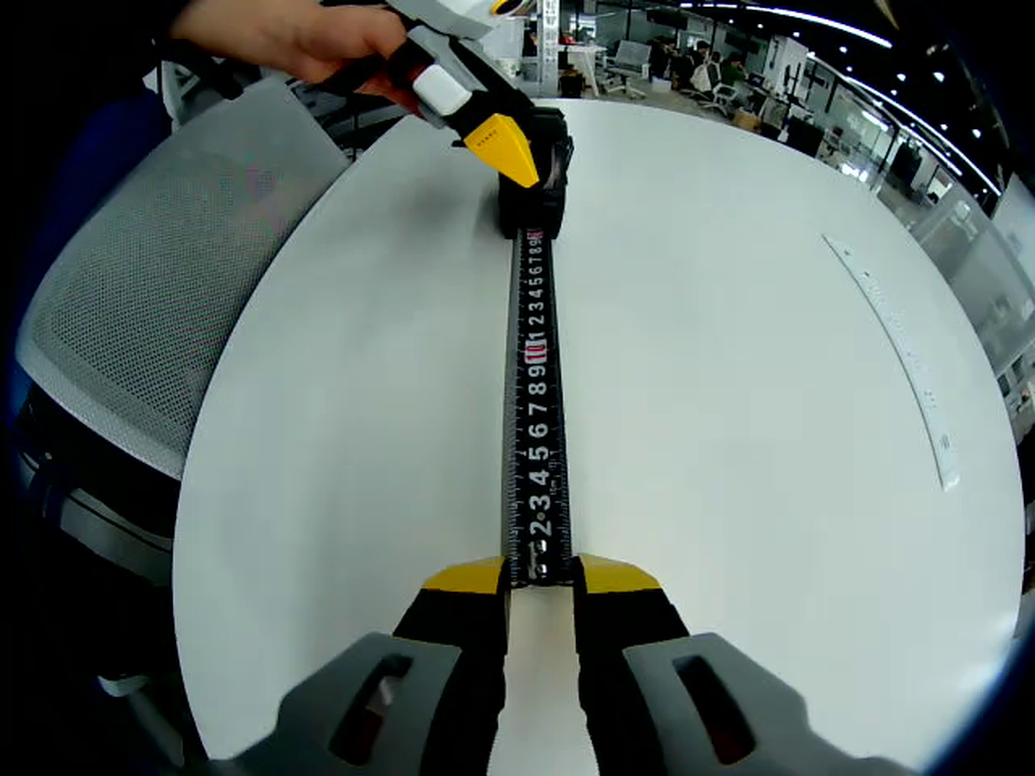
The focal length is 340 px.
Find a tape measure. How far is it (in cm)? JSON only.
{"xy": [537, 521], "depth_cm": 11.7}
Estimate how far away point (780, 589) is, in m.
0.111
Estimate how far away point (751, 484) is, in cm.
13.7
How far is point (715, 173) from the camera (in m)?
0.296
